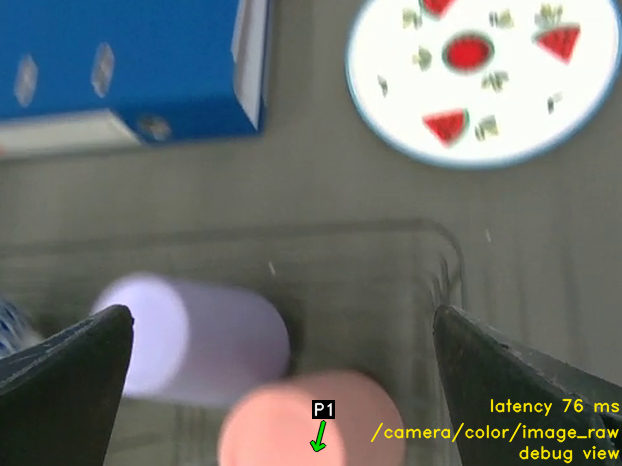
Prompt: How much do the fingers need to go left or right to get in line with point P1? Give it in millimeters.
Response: 13 mm right.

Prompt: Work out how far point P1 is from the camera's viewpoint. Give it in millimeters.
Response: 220 mm.

